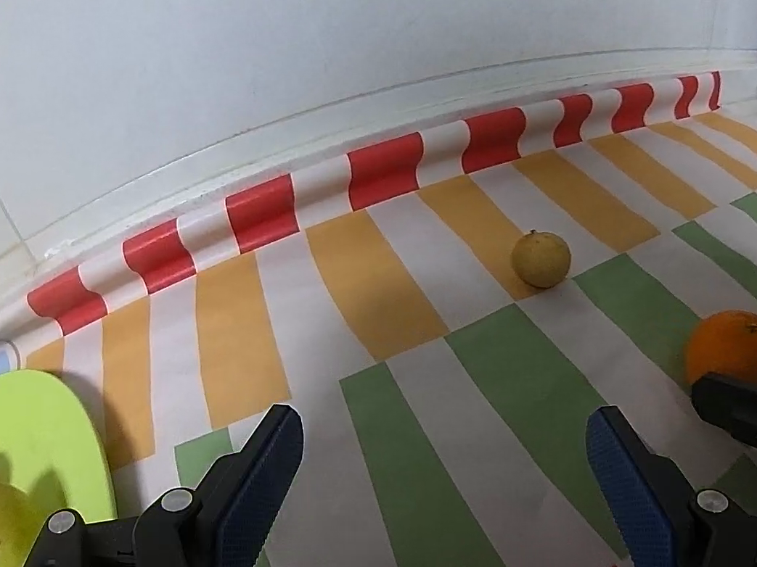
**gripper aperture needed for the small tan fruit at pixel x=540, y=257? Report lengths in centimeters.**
roughly 2.7 cm

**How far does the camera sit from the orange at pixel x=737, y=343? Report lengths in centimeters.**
roughly 14.0 cm

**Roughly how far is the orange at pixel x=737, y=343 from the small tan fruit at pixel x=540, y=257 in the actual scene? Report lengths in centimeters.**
roughly 9.5 cm

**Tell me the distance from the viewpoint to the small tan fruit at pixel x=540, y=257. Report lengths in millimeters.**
roughly 199 mm

